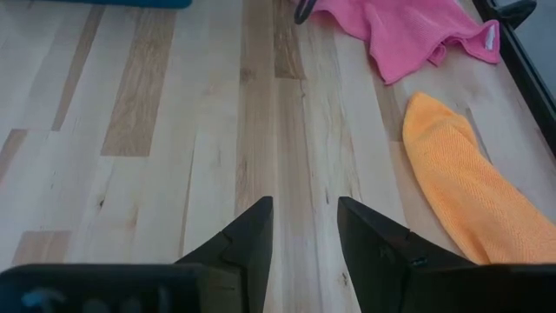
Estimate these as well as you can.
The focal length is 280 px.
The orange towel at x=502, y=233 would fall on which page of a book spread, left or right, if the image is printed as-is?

right

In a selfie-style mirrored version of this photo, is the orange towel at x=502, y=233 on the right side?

no

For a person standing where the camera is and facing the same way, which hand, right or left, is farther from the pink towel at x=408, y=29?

left

